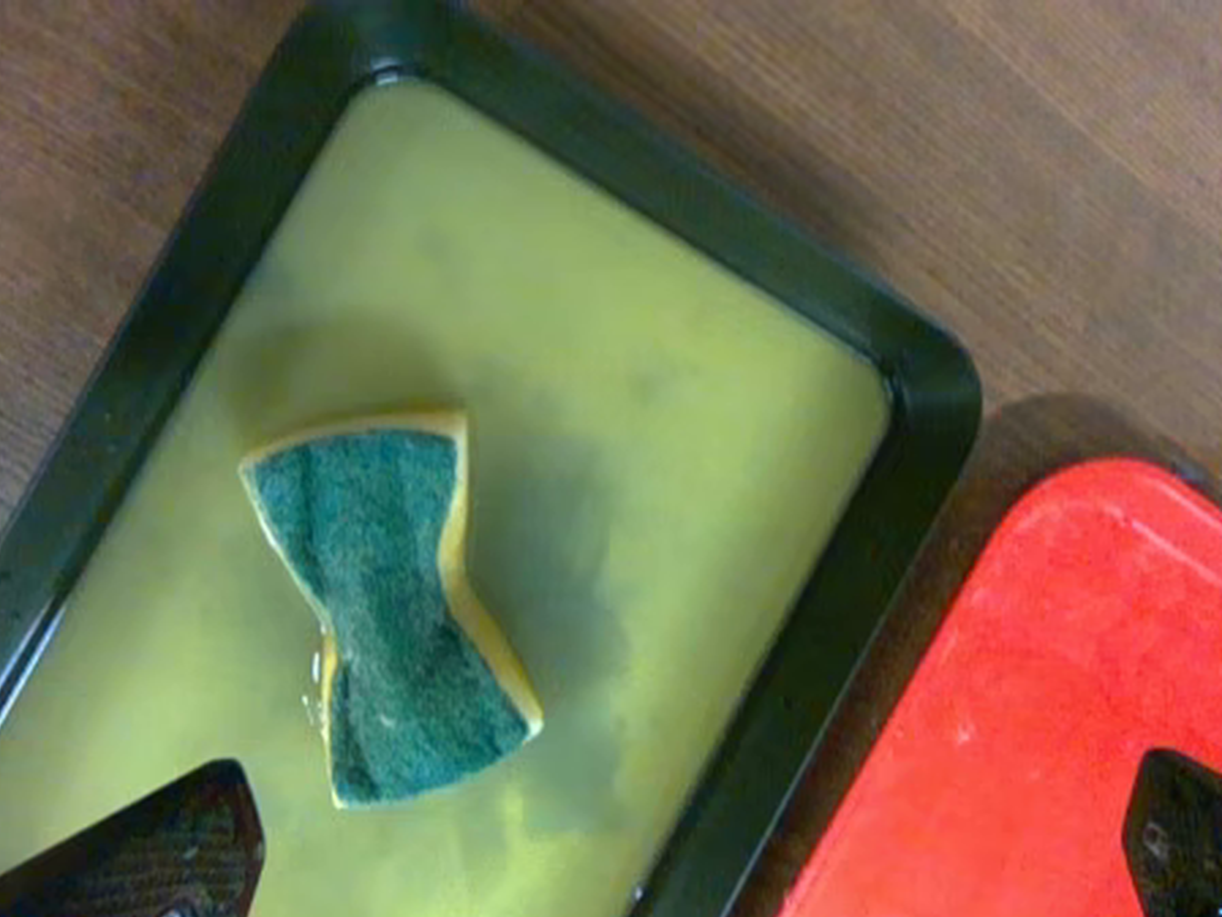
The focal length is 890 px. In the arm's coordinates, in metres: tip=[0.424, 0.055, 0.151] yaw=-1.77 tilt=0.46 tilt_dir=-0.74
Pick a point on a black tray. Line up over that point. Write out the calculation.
Black tray: at (355, 44)
Spot straight below the gripper: (556, 573)
Error right in the picture: about -0.049 m
Error up in the picture: about 0.133 m
Picture right, in the arm's axes = (cos(yaw), sin(yaw)) = (cos(-1.77), sin(-1.77)) = (-0.198, -0.980)
Picture up, in the arm's axes = (-sin(yaw), cos(yaw)) = (0.980, -0.198)
Move = error right * picture right + error up * picture up = -0.049 * (-0.198, -0.980) + 0.133 * (0.980, -0.198) = (0.140, 0.022) m
Goal = tip + move = (0.424, 0.055) + (0.140, 0.022) = (0.564, 0.077) m
Distance to move = sqrt(0.140^2 + 0.022^2) = 0.142 m
Already lined up (within 0.02 m)? 0.142 >= 0.02, so no
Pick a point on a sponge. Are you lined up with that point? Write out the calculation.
Sponge: at (355, 488)
Spot straight below the gripper: (556, 573)
Error right in the picture: about -0.049 m
Error up in the picture: about 0.026 m
Picture right, in the arm's axes = (cos(yaw), sin(yaw)) = (cos(-1.77), sin(-1.77)) = (-0.198, -0.980)
Picture up, in the arm's axes = (-sin(yaw), cos(yaw)) = (0.980, -0.198)
Move = error right * picture right + error up * picture up = -0.049 * (-0.198, -0.980) + 0.026 * (0.980, -0.198) = (0.035, 0.043) m
Goal = tip + move = (0.424, 0.055) + (0.035, 0.043) = (0.459, 0.098) m
Distance to move = sqrt(0.035^2 + 0.043^2) = 0.055 m
Lined up (within 0.02 m)? 0.055 >= 0.02, so no
